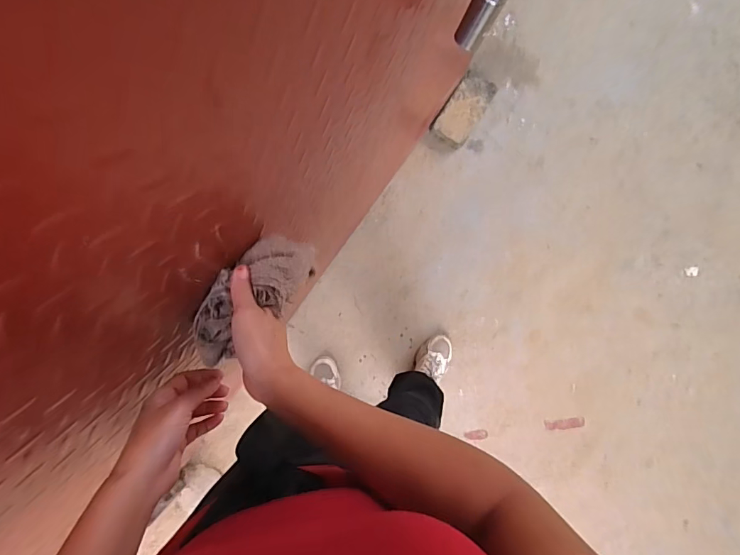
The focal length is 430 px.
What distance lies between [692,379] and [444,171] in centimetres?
106.8

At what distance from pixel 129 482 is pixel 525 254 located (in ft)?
4.292

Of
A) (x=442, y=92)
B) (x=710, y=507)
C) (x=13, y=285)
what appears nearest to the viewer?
(x=13, y=285)

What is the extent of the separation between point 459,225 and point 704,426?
3.402 ft

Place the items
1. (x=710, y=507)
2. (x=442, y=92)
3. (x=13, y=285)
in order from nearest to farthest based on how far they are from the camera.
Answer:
(x=13, y=285)
(x=442, y=92)
(x=710, y=507)

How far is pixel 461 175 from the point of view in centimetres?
144.6

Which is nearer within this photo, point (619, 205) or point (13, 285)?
point (13, 285)

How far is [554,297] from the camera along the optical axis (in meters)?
1.435

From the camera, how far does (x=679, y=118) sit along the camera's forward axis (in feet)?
5.053

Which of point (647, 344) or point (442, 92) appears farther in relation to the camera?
point (647, 344)

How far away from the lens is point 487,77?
1481 millimetres

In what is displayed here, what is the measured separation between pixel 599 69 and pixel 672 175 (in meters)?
0.456

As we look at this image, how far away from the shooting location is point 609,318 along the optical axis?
144.3cm

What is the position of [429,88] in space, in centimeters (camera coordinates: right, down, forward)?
(16.1, -51.3, 116.8)

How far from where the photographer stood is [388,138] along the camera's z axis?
3.922 feet

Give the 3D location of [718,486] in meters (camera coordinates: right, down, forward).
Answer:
(1.128, 0.677, 1.395)

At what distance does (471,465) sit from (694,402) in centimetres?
148.8

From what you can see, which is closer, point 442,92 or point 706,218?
point 442,92

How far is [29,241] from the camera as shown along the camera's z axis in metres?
0.195

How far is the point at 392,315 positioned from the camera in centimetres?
137.8

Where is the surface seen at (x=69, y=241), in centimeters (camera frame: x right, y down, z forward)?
(-15.2, -1.8, 21.8)

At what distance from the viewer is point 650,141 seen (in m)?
1.522

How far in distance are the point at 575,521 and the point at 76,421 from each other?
147.3 cm
